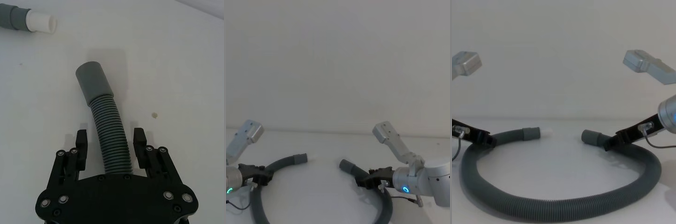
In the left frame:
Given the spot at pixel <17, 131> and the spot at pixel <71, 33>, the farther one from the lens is the spot at pixel <71, 33>.
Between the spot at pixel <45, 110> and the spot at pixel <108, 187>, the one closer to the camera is the spot at pixel <108, 187>.
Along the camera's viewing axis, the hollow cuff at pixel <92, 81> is 179 mm out.
